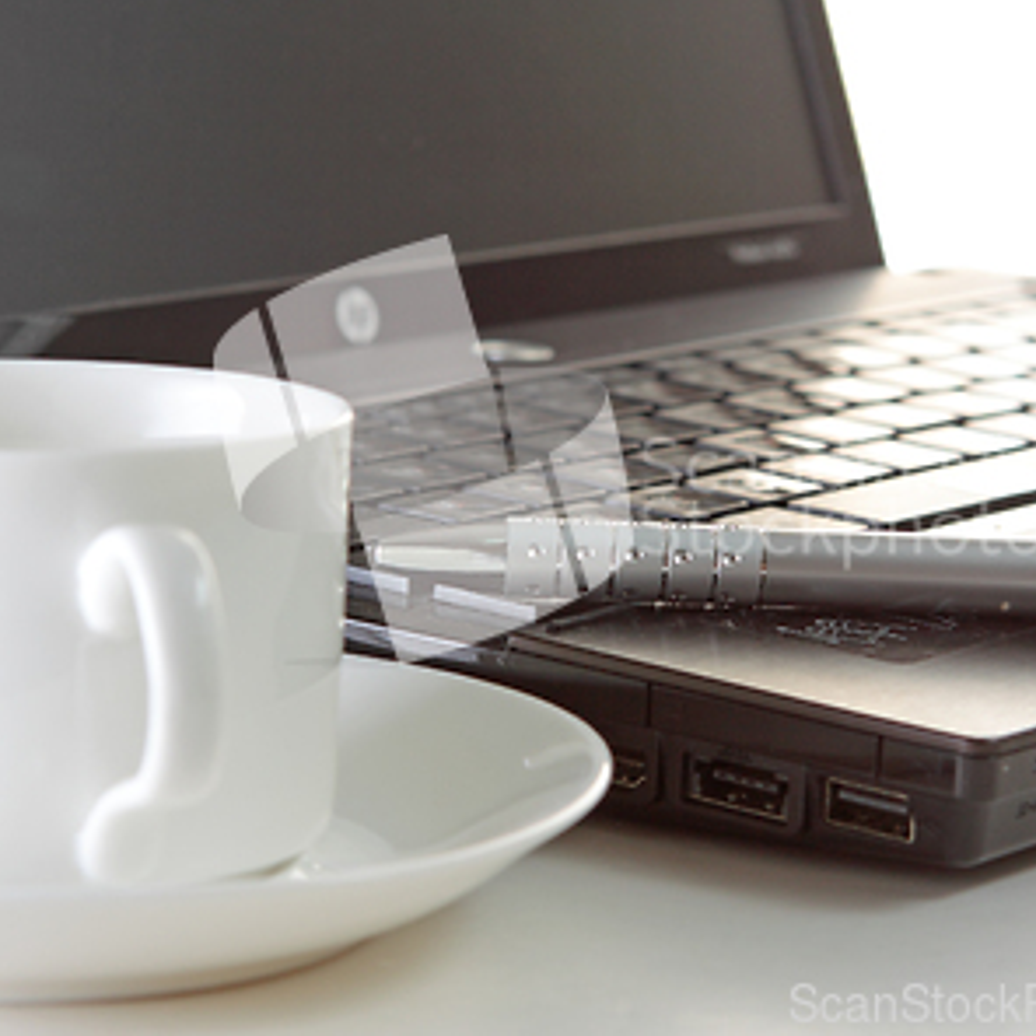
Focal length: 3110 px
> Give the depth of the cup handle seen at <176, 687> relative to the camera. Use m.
0.354
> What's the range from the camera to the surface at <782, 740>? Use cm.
39.8
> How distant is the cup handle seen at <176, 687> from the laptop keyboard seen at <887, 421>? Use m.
0.221
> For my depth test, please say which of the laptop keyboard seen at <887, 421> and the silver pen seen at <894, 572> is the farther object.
laptop keyboard
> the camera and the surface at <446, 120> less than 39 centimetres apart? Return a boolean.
False
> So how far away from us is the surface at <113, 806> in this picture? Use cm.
35.7
